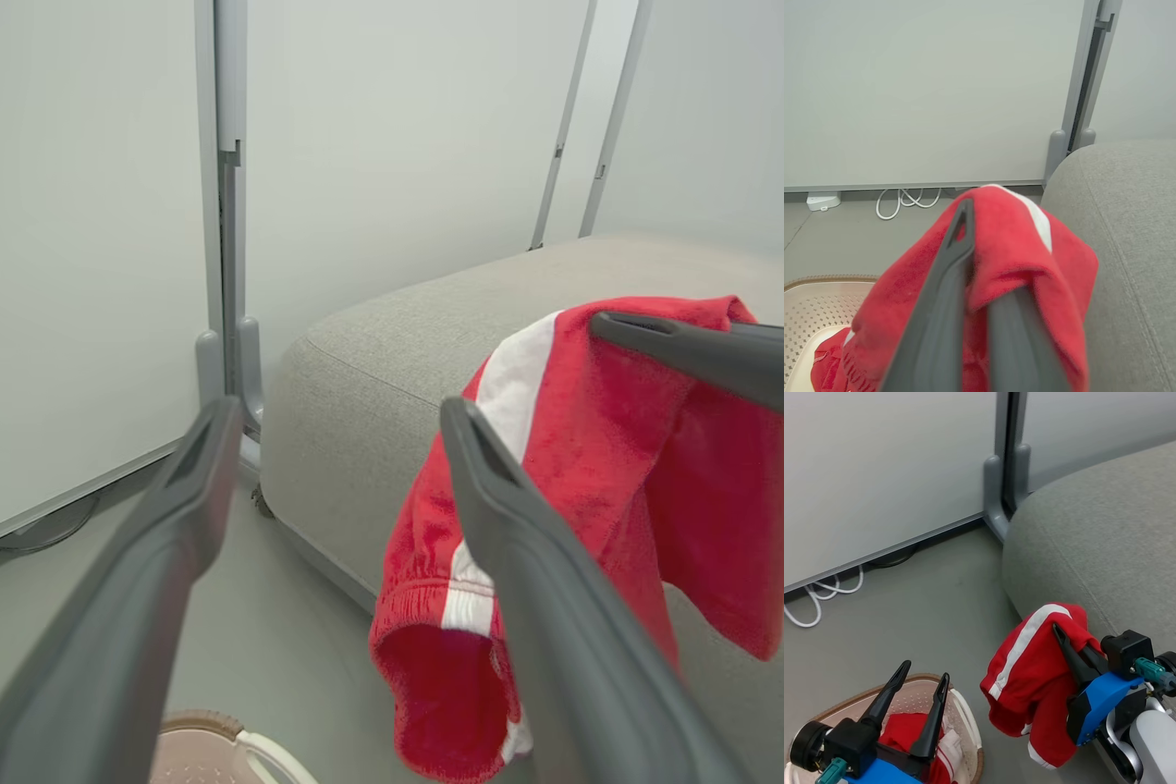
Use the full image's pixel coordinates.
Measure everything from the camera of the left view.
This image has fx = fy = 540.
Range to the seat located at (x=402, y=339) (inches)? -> Roughly 21.0 inches
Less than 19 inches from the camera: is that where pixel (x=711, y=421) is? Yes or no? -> Yes
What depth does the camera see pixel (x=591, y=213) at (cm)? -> Roughly 148.9 centimeters
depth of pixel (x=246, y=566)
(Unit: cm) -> Roughly 70.7 centimeters
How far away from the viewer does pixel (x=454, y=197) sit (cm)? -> Roughly 114.1 centimeters
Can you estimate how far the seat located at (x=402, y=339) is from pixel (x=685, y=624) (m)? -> Roughly 0.325 meters
